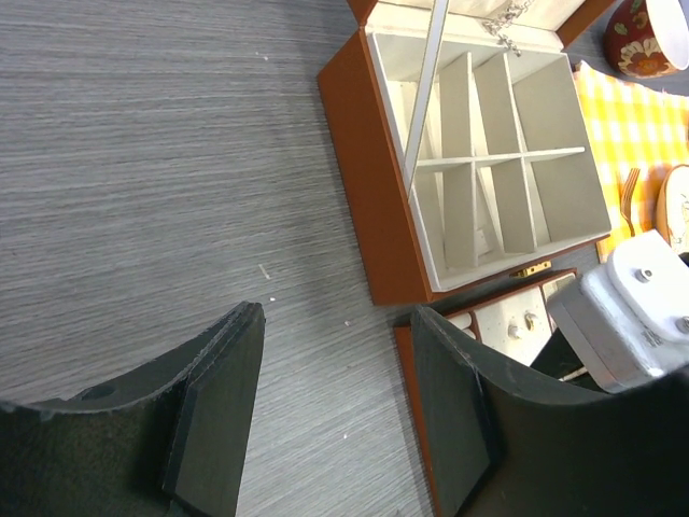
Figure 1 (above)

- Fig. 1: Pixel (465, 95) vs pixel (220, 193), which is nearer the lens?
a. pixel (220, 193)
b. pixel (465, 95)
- a
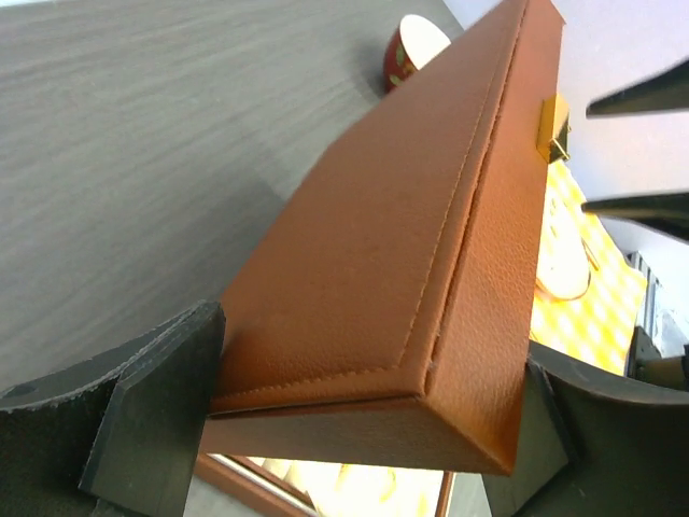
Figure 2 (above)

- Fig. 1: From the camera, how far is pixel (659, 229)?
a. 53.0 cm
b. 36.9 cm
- a
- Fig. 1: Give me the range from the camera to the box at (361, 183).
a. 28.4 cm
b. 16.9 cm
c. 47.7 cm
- a
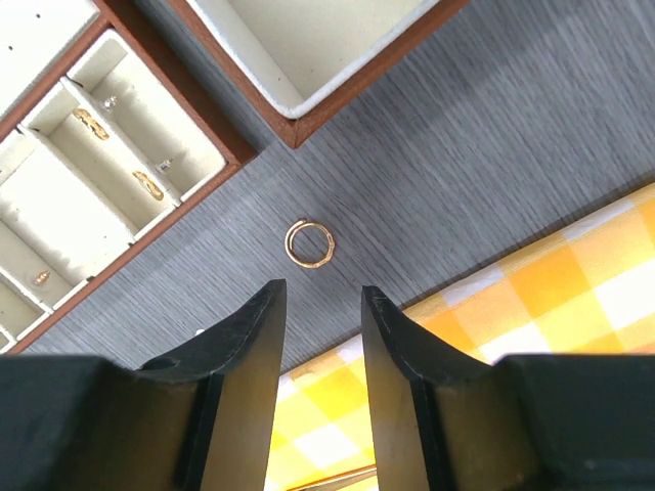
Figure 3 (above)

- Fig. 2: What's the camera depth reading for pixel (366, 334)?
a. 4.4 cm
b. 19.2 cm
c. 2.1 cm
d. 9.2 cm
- d
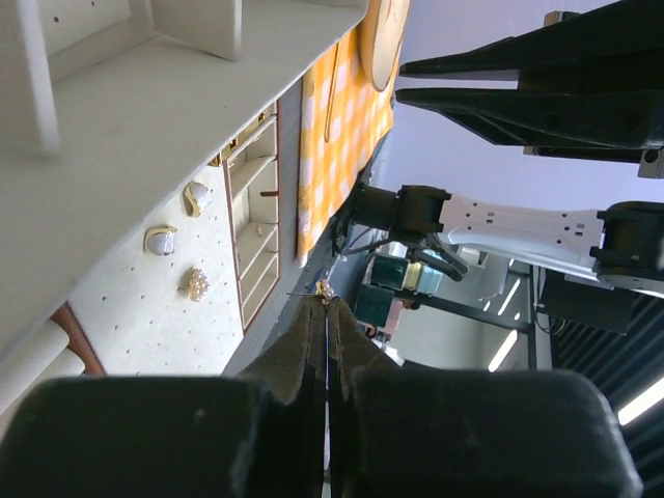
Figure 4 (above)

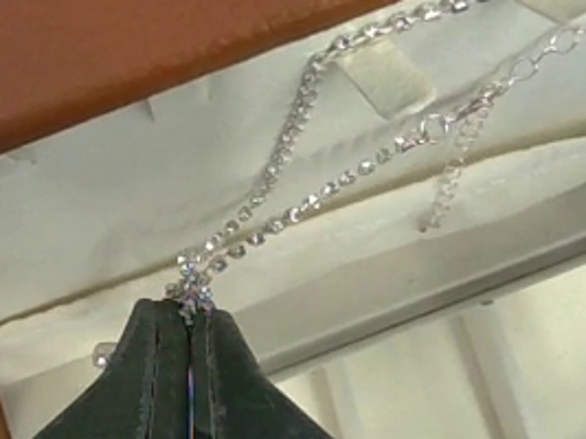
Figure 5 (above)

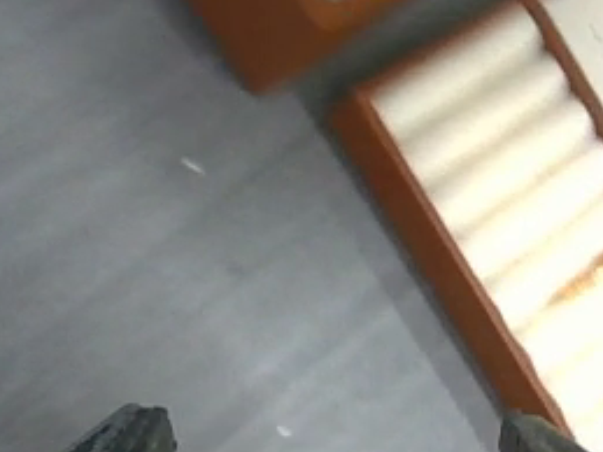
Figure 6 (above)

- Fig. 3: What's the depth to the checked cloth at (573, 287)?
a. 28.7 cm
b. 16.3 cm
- b
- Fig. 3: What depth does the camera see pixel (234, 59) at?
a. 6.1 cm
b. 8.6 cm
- b
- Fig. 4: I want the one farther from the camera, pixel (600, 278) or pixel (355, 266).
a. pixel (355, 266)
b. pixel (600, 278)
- a
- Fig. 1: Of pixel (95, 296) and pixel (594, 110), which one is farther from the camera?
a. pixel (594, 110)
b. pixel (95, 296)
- a
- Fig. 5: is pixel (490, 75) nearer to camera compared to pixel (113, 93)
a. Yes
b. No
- b
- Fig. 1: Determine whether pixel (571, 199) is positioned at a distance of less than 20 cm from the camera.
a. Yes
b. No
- b
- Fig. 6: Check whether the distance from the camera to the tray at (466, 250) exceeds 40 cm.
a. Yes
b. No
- b
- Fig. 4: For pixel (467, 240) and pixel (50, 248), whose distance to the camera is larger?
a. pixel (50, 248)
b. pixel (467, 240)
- b
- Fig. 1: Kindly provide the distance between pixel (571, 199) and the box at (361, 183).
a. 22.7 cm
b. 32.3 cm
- a
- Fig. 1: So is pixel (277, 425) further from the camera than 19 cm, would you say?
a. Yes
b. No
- a
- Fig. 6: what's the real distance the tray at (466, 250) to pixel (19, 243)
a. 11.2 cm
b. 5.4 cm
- a
